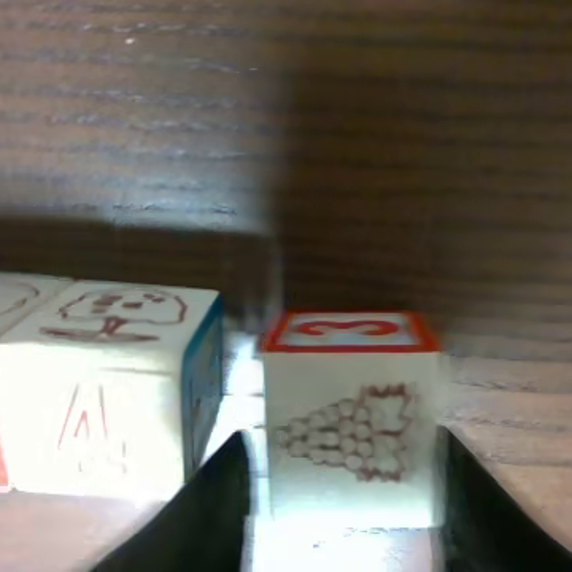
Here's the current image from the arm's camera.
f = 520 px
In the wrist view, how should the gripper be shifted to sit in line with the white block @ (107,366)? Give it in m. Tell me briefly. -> 0.036 metres to the left and 0.025 metres up, roughly.
